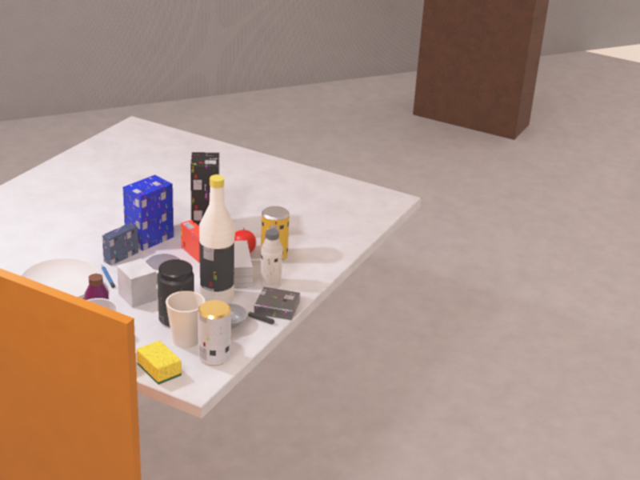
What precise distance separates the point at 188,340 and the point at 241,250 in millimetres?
336

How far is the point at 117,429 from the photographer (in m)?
1.848

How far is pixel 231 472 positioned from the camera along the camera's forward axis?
303.9 cm

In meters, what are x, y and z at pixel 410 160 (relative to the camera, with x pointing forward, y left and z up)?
(4.913, -0.418, 0.367)

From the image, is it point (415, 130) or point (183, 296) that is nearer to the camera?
point (183, 296)

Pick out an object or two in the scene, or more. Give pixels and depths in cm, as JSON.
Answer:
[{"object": "screwdriver", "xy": [261, 318], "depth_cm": 232.2}, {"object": "can", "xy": [214, 332], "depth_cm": 213.5}]

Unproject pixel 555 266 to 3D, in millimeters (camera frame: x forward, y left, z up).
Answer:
(4137, -914, -104)

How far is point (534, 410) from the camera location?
335.6 cm

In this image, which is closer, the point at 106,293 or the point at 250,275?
the point at 106,293

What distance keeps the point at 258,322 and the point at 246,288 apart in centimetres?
13.9

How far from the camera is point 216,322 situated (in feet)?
6.966

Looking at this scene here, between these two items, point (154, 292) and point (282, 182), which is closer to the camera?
point (154, 292)

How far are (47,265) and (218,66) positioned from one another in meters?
3.119

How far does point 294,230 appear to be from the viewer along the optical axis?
2.688 meters

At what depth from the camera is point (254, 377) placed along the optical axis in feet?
11.257

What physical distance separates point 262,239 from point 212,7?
116.66 inches

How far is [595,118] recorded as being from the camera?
546.7 cm

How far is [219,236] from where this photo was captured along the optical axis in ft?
7.483
